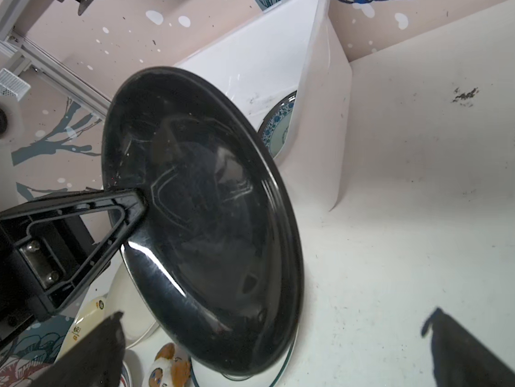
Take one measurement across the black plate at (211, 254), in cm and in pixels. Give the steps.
Real span: about 14.2 cm
Edges: (162, 67), (245, 374)
Span in pixels = sqrt((245 - 162)^2 + (374 - 67)^2) = 318 px
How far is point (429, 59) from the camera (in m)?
0.44
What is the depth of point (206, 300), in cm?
17.4
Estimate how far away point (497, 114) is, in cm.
34.4
